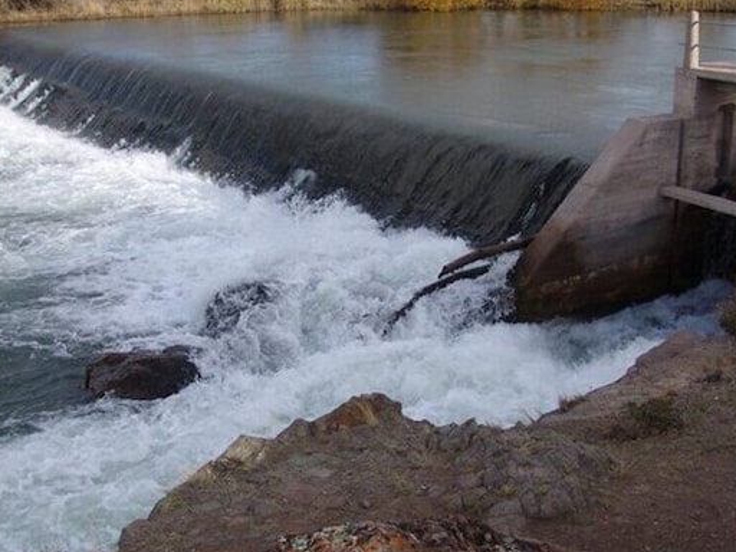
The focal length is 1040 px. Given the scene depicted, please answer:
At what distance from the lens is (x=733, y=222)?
12985 millimetres

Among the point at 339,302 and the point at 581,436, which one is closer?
the point at 581,436

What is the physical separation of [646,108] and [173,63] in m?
11.6

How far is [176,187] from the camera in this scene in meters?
18.2

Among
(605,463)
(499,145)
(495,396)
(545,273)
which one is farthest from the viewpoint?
(499,145)

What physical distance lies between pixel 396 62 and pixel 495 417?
1655 centimetres

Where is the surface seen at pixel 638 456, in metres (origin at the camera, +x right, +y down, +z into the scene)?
(1.81, 1.21, 6.98)

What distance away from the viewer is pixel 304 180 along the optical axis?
16.4 m

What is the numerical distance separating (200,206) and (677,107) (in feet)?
25.9

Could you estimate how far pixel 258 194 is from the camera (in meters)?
16.9

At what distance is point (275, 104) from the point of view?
61.6ft

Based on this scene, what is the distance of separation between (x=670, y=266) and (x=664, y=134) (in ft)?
5.59

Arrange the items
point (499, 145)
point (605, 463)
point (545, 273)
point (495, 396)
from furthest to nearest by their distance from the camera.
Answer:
point (499, 145) → point (545, 273) → point (495, 396) → point (605, 463)

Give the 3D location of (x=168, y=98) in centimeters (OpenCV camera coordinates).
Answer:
(-409, -365, 2131)

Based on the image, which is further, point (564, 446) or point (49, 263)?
point (49, 263)

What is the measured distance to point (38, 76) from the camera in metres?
26.7

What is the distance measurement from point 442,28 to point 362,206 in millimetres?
20151

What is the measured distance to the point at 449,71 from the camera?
75.0 feet

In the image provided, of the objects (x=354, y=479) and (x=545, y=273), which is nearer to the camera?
(x=354, y=479)

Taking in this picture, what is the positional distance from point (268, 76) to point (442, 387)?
44.7 feet

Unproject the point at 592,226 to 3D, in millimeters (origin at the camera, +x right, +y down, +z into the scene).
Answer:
(2607, -575, 12048)

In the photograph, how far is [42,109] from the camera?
24940 mm

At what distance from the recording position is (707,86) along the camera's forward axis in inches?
500
